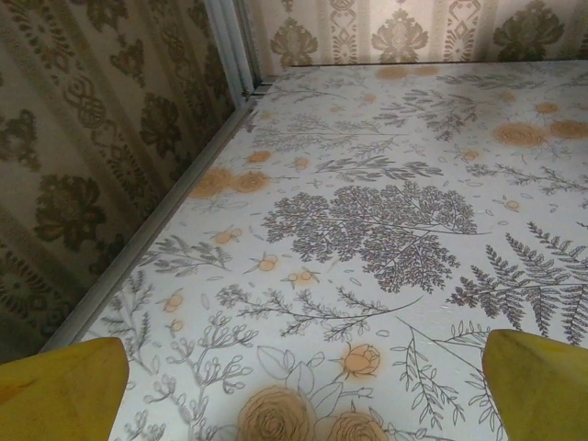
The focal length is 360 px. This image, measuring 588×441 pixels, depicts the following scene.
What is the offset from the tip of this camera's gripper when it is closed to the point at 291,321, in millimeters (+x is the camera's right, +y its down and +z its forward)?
(-5, 27, 126)

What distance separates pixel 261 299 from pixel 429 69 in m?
0.357

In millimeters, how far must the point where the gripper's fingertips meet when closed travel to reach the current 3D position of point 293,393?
111

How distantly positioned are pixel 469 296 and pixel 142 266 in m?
0.229

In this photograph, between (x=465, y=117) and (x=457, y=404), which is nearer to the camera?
(x=457, y=404)

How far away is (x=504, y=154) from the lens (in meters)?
0.299

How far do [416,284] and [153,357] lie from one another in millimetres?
168

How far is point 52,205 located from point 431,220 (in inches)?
11.83

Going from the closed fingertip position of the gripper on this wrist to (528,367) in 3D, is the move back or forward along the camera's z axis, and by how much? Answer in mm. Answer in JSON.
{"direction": "back", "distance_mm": 17}

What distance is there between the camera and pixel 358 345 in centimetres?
20.2

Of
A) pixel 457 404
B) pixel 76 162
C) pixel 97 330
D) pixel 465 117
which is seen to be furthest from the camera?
pixel 465 117

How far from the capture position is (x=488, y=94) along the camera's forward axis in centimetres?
37.1

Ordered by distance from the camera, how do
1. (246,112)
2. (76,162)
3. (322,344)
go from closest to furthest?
(322,344), (76,162), (246,112)

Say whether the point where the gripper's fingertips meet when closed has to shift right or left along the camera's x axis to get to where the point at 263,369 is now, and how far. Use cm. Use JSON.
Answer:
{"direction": "left", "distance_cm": 2.1}

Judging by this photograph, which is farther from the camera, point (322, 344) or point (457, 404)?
point (322, 344)

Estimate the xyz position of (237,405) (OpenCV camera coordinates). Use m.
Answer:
(-0.032, 0.098, 0.189)

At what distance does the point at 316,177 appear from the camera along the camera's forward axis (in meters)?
0.316

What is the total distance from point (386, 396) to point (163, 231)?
210mm

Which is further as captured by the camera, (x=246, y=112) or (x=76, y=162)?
(x=246, y=112)

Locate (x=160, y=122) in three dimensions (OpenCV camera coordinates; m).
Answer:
(-0.153, -0.110, 0.398)

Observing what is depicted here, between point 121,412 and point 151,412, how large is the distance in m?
0.017

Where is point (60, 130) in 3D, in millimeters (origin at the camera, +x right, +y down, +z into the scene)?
(-195, -74, 291)

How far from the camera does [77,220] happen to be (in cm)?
31.4

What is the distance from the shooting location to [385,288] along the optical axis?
22.6 cm

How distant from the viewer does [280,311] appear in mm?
226

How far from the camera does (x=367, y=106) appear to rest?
0.391 metres

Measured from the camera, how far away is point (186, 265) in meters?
0.266
